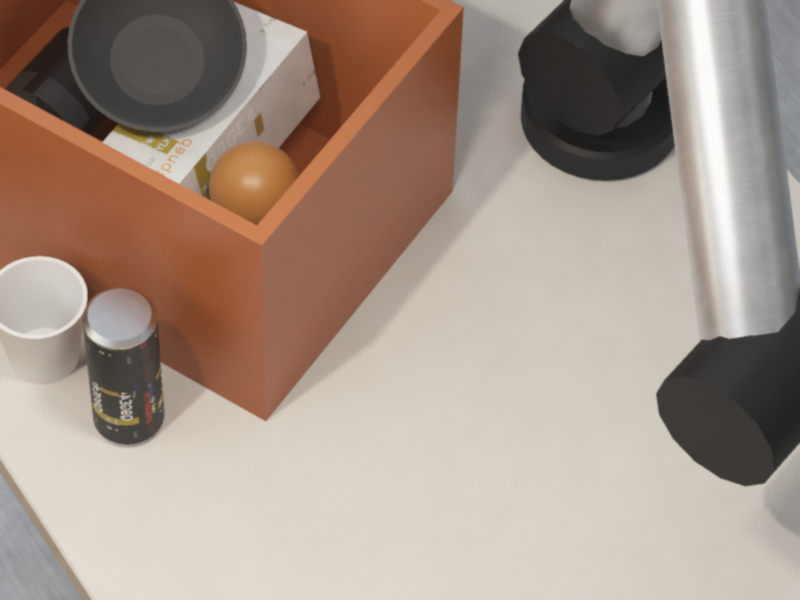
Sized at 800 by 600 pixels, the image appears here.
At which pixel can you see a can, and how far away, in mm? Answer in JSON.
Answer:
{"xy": [124, 365], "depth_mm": 2146}

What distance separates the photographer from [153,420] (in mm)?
2220

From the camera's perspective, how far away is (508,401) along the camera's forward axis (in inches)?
89.20

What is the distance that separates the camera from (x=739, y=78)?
205.4 centimetres

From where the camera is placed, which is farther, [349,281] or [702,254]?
[349,281]

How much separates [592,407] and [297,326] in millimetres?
233

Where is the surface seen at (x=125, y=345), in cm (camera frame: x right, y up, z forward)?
(-19.3, -3.2, 212.8)

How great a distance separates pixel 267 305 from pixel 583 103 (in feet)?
1.114

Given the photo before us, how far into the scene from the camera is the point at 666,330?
2307 millimetres

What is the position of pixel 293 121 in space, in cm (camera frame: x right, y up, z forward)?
(-8.1, 13.5, 229.2)

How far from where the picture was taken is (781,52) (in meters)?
3.428

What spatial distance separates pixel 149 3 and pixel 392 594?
471 mm

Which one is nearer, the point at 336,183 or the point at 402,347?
the point at 336,183

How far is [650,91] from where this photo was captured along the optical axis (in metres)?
2.343

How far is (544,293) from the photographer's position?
2324 millimetres

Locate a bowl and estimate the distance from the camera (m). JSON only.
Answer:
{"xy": [157, 59], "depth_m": 2.233}

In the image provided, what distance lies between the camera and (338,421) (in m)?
2.252

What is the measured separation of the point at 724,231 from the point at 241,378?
0.392m
